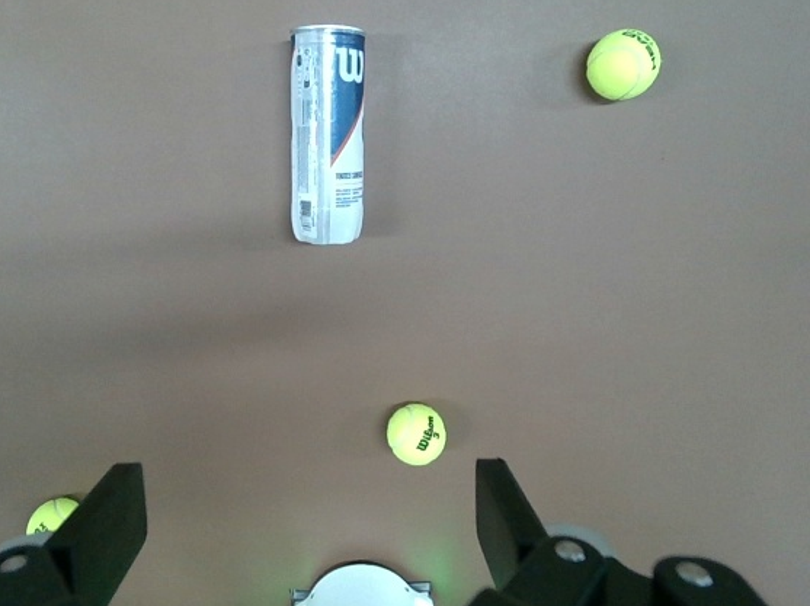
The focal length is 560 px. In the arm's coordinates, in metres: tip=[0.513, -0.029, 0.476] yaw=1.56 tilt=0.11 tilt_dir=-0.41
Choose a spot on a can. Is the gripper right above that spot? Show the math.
Can: pixel (326, 66)
Going straight down, the gripper lands at: (350, 232)
Error right in the picture ≈ -0.021 m
Error up in the picture ≈ 0.161 m
Picture right, in the arm's axes = (cos(yaw), sin(yaw)) = (cos(1.56), sin(1.56)) = (0.011, 1.000)
Picture up, in the arm's axes = (-sin(yaw), cos(yaw)) = (-1.000, 0.011)
Move = error right · picture right + error up · picture up = -0.021 · (0.011, 1.000) + 0.161 · (-1.000, 0.011) = (-0.161, -0.019) m
New position = tip + move = (0.513, -0.029) + (-0.161, -0.019) = (0.352, -0.048) m
Length of the move = √((-0.161)² + (-0.019)²) = 0.162 m
Lined up (within 0.02 m)? 0.162 ≥ 0.02, so no
